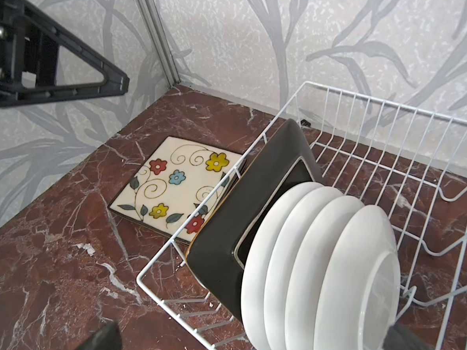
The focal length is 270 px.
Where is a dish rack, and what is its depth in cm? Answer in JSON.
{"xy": [420, 162], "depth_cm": 52.7}
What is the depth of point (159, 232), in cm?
47.0
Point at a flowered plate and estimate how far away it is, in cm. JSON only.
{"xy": [185, 167], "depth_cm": 57.1}
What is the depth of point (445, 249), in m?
0.40
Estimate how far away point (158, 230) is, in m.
0.47
